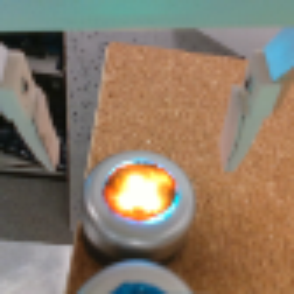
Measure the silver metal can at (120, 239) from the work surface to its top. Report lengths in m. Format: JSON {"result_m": 0.042}
